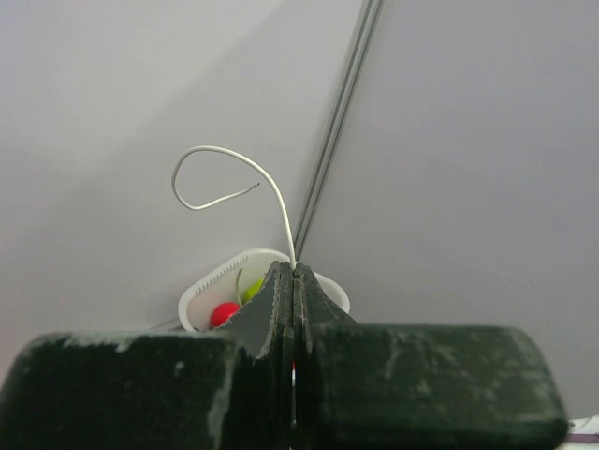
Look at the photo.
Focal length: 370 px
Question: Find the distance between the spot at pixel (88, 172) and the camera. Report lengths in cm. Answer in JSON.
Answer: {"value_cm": 55.3}

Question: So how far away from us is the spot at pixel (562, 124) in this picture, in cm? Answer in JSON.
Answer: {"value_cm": 61.4}

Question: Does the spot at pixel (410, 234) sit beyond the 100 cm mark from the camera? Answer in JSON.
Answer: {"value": false}

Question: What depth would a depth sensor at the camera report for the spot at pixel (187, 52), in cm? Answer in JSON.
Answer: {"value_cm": 56.8}

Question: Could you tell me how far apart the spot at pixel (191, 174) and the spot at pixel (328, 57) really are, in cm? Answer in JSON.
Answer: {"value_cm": 39.4}

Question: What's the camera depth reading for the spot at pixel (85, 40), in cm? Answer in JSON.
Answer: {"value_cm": 46.5}

